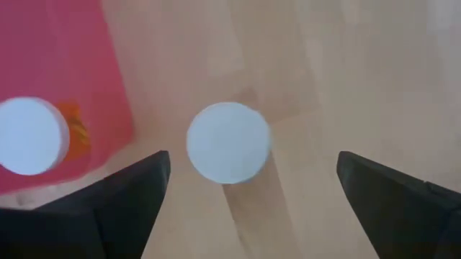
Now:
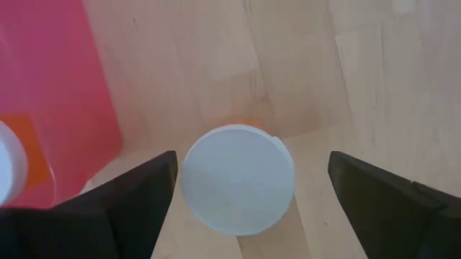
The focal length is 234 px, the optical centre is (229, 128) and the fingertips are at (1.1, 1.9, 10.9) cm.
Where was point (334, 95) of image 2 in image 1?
[304, 88]
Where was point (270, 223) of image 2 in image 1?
[251, 173]
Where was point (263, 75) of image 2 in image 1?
[248, 72]
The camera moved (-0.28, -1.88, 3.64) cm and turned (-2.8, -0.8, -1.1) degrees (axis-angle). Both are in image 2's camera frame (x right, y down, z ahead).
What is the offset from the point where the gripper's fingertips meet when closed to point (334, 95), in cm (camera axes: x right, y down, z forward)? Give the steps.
Match in image 1: (304, 88)
Lens distortion: small
Without the rotation = (304, 88) rotated by (2.8, 0.8, 1.1) degrees = (309, 77)
Shift in x = 309 − 334 = -25 px
Pixels from centre = 309 − 229 = 80 px
Depth = (focal length × move right − pixels from centre × move ahead) / shift = (234 × (-0.28) − 80 × 3.64) / (-25) = (-65.52 − 291.2) / (-25) = -356.72 / (-25) = 14.3 cm
Right of the camera = (x − centre x) × depth / focal length = (334 − 229) × 14.3 / 234 = 6.4 cm
Down from the camera = (y − centre y) × depth / focal length = (95 − 128) × 14.3 / 234 = -2.0 cm
From the fingertips = (right, down, depth) − fingertips = (6.4, -2.0, 14.3) − (1.1, 1.9, 10.9) = (5.3, -3.9, 3.4) cm
Between the fingers? no
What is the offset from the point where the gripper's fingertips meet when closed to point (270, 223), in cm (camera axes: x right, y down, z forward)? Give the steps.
Match in image 1: (251, 173)
Lens distortion: small
Without the rotation = (251, 173) rotated by (2.8, 0.8, 1.1) degrees = (253, 162)
Shift in y = 162 − 223 = -61 px
Pixels from centre = 162 − 128 = 34 px
Depth = (focal length × move down − pixels from centre × move ahead) / shift = (234 × (-1.88) − 34 × 3.64) / (-61) = (-439.92 − 123.76) / (-61) = -563.68 / (-61) = 9.2 cm
Right of the camera = (x − centre x) × depth / focal length = (270 − 229) × 9.2 / 234 = 1.6 cm
Down from the camera = (y − centre y) × depth / focal length = (223 − 128) × 9.2 / 234 = 3.7 cm
From the fingertips = (right, down, depth) − fingertips = (1.6, 3.7, 9.2) − (1.1, 1.9, 10.9) = (0.5, 1.8, -1.7) cm
Between the fingers? maybe
